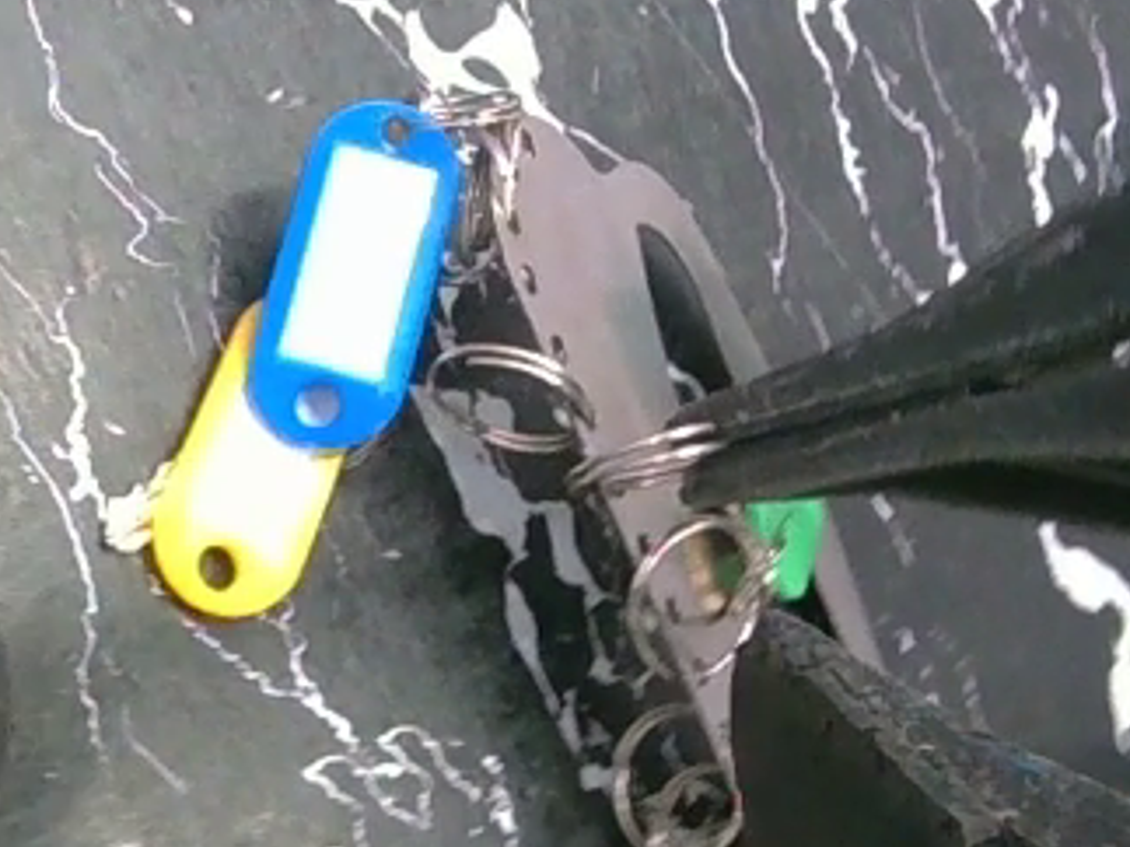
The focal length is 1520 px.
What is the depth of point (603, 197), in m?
0.224
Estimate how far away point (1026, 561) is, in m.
0.314
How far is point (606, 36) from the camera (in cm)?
27.3
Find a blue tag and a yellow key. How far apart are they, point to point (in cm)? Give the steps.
Blue tag: pixel (379, 187), depth: about 20.1 cm
Yellow key: pixel (246, 484), depth: about 20.1 cm
Gap in the image plane: about 4.3 cm
Depth gap = 20.1 - 20.1 = 0.0 cm
Total distance = sqrt(gap in the image plane^2 + depth gap^2) = sqrt(4.3^2 + 0.0^2) = 4.3 cm
